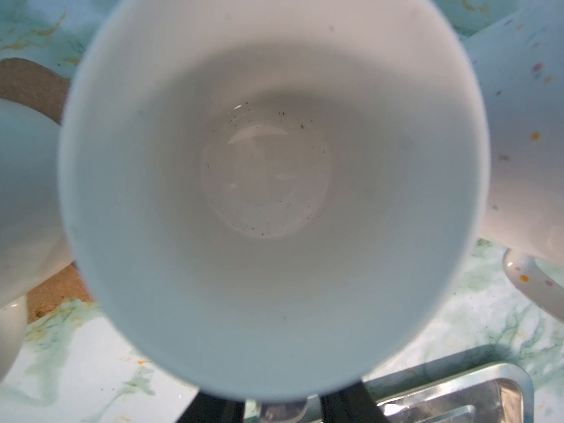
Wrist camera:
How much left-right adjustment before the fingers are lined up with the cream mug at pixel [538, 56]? right 7.7 cm
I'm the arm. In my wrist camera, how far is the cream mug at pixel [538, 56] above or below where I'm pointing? up 9.2 cm
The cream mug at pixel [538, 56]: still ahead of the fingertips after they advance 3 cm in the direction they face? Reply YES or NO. NO
